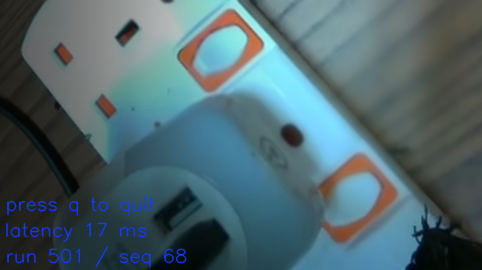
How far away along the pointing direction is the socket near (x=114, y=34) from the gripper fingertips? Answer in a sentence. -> I'd say 7.0 cm.
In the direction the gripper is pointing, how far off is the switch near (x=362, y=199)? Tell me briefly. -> Approx. 3.2 cm.
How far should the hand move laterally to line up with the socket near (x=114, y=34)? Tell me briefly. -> Roughly 2.2 cm to the left.
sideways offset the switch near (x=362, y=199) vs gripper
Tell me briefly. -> About 4.8 cm to the right.
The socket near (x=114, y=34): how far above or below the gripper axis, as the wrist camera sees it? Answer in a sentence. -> Offset is 2.1 cm up.
